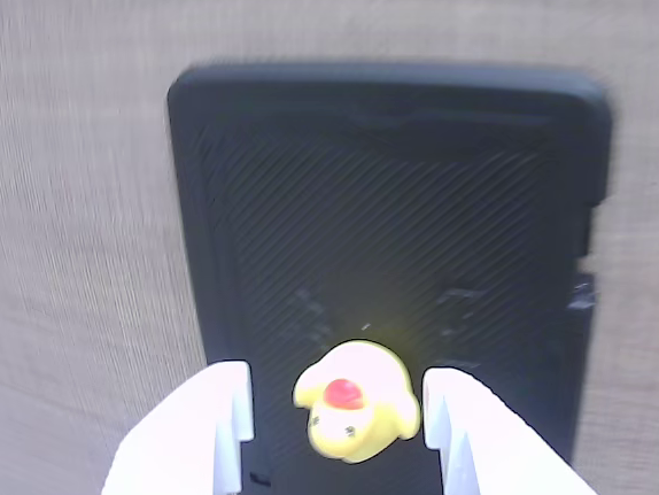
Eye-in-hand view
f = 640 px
Going by depth from the camera, is the spot at pixel column 303, row 435 the nearer one relative to the spot at pixel column 413, row 32?
=> no
Going by depth from the camera, is the spot at pixel column 206, row 21 the nearer one relative to the spot at pixel column 466, row 141?
=> no
Using depth, how far is the spot at pixel column 357, row 182 from the spot at pixel column 206, row 21, in mm?
=> 69mm
What is the distance between the camera and the spot at pixel column 396, row 412, in mm?
=> 171mm
Find the distance between the spot at pixel column 357, row 182 and the camera. Measure in mm.
=> 164mm
From the viewpoint of this shot, is the spot at pixel column 423, row 26 under 300mm away?
=> yes
What's the distance between the spot at pixel column 303, row 435 and the spot at pixel column 396, row 412, in mm?
=> 53mm
I want to know how far the spot at pixel column 423, row 26 is from the spot at pixel column 413, row 32. Measure in mm.
=> 3mm
